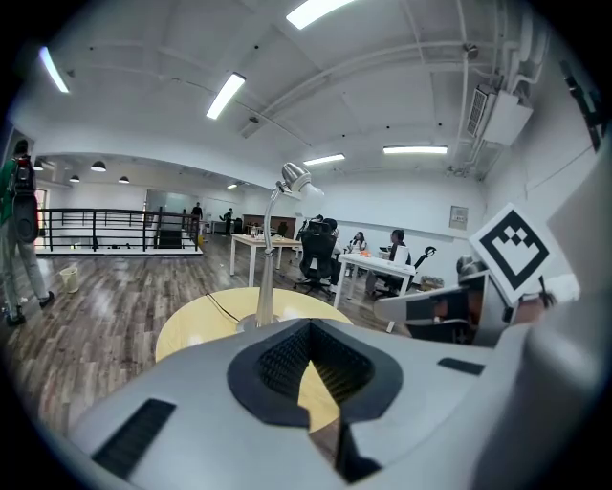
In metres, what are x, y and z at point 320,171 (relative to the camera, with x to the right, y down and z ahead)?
(0.466, -2.638, 4.771)

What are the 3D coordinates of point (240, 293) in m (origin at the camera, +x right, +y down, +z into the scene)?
(-0.301, 0.212, 0.596)

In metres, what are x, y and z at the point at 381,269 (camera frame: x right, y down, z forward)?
(0.828, 0.263, 1.519)

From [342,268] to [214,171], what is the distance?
12.241ft

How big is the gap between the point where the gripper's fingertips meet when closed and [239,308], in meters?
0.494

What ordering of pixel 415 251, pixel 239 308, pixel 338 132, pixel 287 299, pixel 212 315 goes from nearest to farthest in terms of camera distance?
1. pixel 212 315
2. pixel 239 308
3. pixel 287 299
4. pixel 338 132
5. pixel 415 251

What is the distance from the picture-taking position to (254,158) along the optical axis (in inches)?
145.99

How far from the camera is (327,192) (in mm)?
4774

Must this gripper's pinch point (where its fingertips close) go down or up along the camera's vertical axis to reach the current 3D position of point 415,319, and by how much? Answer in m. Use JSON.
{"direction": "down", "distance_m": 0.020}

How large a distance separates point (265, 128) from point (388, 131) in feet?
9.507

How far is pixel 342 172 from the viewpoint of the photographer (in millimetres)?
4176

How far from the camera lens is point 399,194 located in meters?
3.382

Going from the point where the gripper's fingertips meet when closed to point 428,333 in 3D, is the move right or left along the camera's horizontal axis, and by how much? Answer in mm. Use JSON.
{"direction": "right", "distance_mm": 116}

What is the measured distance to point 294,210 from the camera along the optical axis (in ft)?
18.356

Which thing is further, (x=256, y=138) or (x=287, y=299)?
(x=256, y=138)

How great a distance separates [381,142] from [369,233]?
2435 millimetres

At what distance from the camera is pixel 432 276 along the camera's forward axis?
293.8 cm

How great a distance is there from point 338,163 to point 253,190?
134.58 inches

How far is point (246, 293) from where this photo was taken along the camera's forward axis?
0.607 m

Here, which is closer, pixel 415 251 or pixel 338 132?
pixel 338 132

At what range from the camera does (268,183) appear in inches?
166.89

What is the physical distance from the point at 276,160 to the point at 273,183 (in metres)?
0.778

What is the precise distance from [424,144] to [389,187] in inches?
57.20

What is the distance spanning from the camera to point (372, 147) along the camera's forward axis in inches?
116.46

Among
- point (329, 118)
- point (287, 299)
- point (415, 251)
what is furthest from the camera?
point (415, 251)

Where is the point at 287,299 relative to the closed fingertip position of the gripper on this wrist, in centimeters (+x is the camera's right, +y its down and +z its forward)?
(-9.9, 18.4, 51.0)

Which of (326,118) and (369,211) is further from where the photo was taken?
(369,211)
